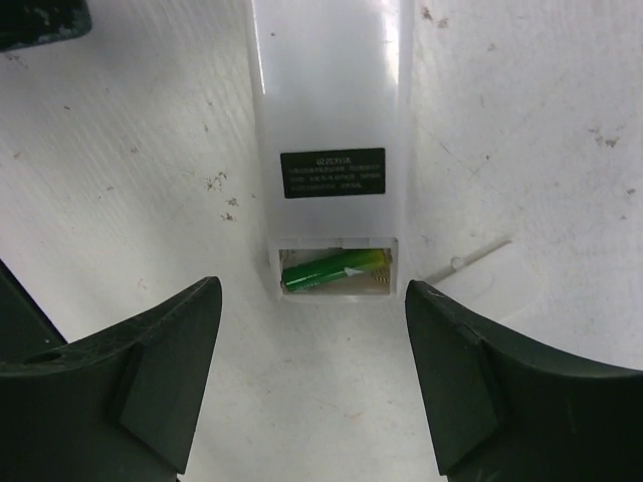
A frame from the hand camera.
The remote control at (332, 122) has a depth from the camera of 13.4 centimeters.
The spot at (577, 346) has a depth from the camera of 18.9 centimeters.
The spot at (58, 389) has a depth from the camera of 5.7 centimeters.
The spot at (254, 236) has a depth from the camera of 17.4 centimeters.
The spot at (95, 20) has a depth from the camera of 14.1 centimeters.
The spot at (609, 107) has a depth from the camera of 14.3 centimeters.
